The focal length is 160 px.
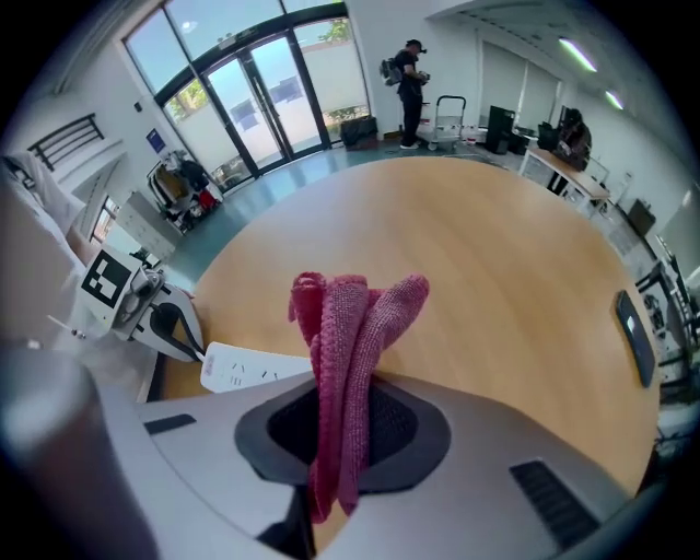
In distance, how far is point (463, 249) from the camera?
0.171 metres

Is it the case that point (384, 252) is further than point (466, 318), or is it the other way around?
point (384, 252)

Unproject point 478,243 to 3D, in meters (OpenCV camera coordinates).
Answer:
(0.164, -0.056, 0.170)

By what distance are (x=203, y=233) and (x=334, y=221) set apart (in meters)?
3.395

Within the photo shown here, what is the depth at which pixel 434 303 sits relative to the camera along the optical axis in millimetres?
151

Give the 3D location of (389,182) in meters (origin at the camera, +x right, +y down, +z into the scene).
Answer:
(0.081, -0.198, 0.271)

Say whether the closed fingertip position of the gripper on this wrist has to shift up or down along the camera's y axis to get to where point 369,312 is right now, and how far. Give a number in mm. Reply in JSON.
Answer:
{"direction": "up", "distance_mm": 39}

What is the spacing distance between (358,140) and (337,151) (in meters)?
0.431

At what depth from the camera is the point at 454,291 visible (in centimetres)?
15.2

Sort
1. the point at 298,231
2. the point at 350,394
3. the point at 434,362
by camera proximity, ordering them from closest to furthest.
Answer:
1. the point at 350,394
2. the point at 434,362
3. the point at 298,231

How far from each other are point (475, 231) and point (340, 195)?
9.20 inches

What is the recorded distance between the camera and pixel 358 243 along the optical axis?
8.46 inches

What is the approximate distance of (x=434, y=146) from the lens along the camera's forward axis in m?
1.909

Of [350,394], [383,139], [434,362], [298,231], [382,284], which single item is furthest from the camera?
[383,139]

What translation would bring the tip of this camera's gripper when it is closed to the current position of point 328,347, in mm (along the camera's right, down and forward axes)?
(-2, -23, -26)

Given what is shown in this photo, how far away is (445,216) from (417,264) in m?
0.098

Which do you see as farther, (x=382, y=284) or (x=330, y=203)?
(x=330, y=203)

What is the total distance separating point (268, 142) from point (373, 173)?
12.075 ft

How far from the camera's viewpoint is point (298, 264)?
0.227m

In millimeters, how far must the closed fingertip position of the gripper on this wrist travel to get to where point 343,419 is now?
37

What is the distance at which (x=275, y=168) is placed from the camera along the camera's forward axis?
9.148ft

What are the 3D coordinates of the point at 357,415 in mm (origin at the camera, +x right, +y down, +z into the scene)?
(6, 66, 74)

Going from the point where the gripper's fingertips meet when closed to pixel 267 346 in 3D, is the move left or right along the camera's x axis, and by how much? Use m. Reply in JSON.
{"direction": "left", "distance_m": 0.085}

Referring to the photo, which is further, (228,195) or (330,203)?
(228,195)

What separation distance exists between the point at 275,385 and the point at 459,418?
0.280ft

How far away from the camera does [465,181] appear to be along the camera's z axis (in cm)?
22.9

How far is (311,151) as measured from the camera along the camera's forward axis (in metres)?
2.697
